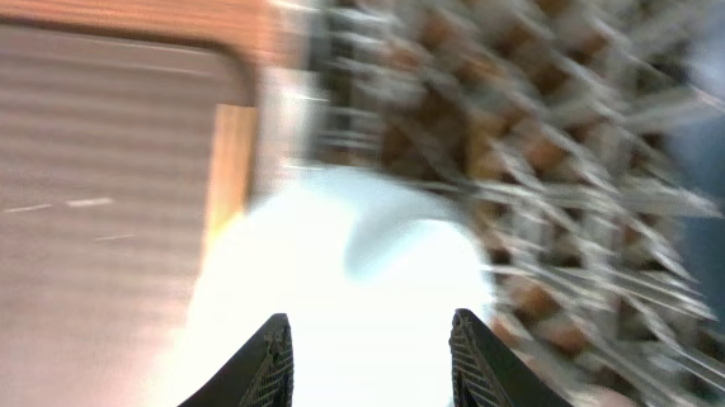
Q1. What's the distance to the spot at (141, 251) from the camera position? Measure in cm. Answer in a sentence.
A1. The distance between the lens and the spot at (141, 251) is 30.5 cm.

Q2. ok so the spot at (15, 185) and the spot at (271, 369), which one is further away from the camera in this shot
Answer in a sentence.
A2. In this photo, of the spot at (15, 185) and the spot at (271, 369), the more distant one is the spot at (15, 185).

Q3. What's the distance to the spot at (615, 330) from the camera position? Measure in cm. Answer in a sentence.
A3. Looking through the camera, the spot at (615, 330) is about 29.0 cm away.

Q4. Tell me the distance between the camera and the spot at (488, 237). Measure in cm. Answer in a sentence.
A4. The range from the camera to the spot at (488, 237) is 29.0 cm.

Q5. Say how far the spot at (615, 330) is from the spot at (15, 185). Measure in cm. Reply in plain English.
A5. Straight-line distance, the spot at (615, 330) to the spot at (15, 185): 44.7 cm.

